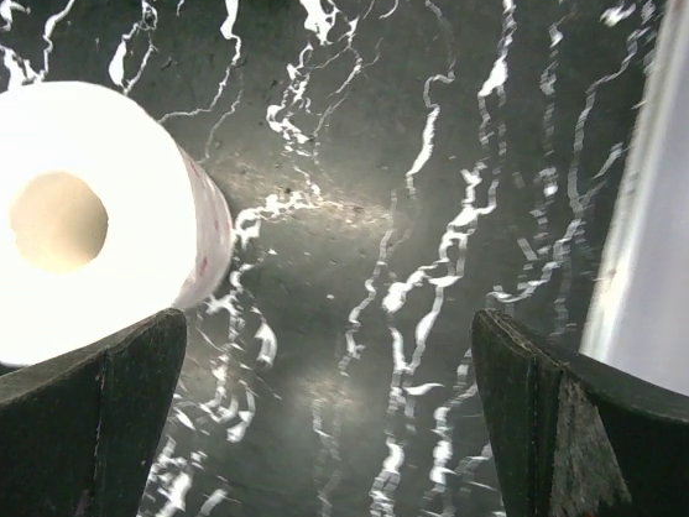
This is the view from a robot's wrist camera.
Please compare the spot at [40, 508] and the spot at [375, 171] and say which is nearer to the camera. Answer: The spot at [40, 508].
Is the spot at [175, 246] or the spot at [145, 366] the nearer one? Answer: The spot at [145, 366].
Estimate how far from the lens the spot at [554, 267] is. A rough figure will do. Answer: 33 centimetres.
Tell me the distance from the viewpoint to the spot at [556, 46]. A rough figure will do. Answer: 33 centimetres.
